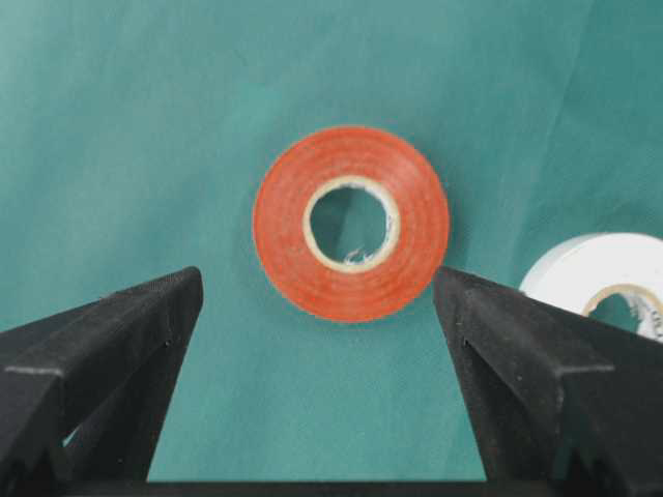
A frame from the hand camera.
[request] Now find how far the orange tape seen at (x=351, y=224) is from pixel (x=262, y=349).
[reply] Approximately 60 mm.
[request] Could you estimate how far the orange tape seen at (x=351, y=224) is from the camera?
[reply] Approximately 261 mm.
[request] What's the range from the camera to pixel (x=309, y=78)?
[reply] Approximately 256 mm.
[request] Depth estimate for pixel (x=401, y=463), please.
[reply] Approximately 271 mm.
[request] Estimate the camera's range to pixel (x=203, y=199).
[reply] Approximately 257 mm.
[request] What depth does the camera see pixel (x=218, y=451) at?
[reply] Approximately 266 mm.
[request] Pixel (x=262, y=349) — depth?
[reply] Approximately 263 mm.
